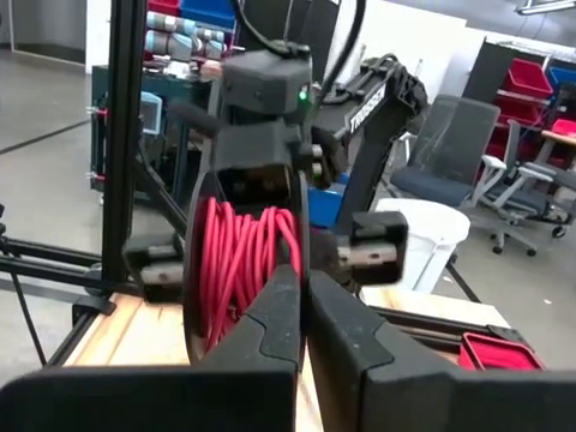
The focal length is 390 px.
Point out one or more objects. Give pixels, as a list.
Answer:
- red cord [241,257]

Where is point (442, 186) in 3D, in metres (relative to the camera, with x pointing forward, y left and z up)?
(2.719, -1.050, 0.201)

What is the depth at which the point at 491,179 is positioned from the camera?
308.8 cm

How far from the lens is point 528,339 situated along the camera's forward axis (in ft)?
7.285

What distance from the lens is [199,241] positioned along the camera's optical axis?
0.413ft

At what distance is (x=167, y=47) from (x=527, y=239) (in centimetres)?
334.1

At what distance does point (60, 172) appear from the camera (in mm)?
2811

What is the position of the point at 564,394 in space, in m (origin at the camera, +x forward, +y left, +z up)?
(0.036, -0.025, -0.016)

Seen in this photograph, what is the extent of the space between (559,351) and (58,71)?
22.317 feet

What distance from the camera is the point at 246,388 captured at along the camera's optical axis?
0.109ft

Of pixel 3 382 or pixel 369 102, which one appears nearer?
pixel 369 102

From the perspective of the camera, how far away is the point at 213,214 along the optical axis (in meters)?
0.126

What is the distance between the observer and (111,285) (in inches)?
24.36

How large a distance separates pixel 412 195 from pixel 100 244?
2.010 meters

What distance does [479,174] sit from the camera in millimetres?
3045

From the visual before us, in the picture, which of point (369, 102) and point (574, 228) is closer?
point (369, 102)

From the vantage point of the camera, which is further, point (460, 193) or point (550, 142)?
point (550, 142)

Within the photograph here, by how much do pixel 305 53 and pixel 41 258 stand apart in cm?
60.7
